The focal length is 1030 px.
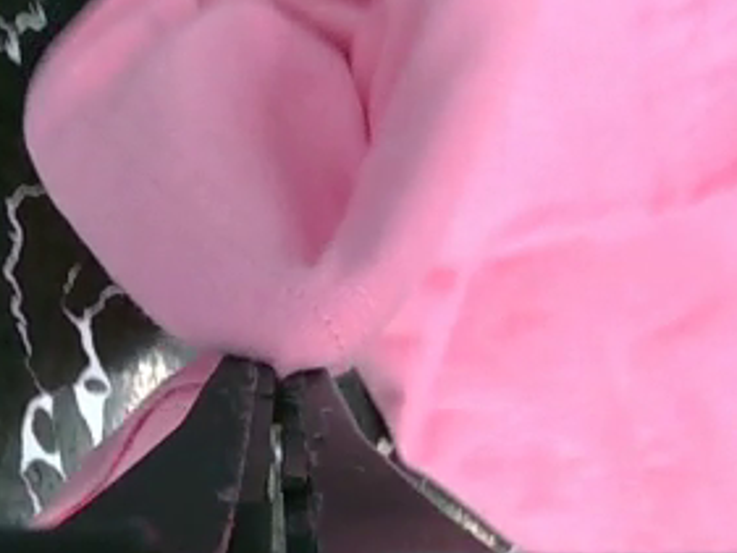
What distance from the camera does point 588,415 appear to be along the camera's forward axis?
14.12 inches

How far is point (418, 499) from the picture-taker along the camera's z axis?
0.092 metres

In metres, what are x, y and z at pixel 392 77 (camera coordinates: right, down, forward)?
(0.006, -0.056, 0.288)

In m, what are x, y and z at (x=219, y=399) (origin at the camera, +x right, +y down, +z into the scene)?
(-0.018, 0.015, 0.122)

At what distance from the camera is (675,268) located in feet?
1.213

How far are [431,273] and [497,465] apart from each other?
72 mm

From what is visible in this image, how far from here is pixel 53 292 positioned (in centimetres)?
30.0

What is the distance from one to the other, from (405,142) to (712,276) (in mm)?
152

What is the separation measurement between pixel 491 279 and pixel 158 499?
0.255 m

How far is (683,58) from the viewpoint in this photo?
34.8 cm

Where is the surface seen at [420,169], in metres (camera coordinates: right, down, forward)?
(0.014, -0.030, 0.282)

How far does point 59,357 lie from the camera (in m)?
0.301

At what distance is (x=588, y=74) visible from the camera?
0.328 m

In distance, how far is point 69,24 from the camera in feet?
0.991

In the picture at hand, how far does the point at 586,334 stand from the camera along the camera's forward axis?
1.168 ft

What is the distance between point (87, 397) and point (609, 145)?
0.610ft

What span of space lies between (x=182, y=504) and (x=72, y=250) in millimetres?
227
